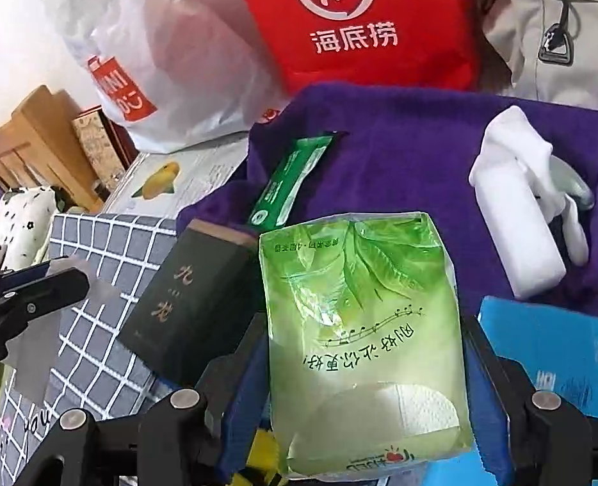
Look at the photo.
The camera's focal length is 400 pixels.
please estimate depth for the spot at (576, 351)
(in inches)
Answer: 6.0
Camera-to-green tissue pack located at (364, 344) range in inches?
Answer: 4.0
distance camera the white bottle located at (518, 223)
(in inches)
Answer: 7.9
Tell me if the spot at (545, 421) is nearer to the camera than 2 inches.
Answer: no
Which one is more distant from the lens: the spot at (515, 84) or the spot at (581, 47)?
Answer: spot at (515, 84)
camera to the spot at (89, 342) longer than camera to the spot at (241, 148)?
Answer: no
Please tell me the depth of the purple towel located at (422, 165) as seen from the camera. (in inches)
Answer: 13.4
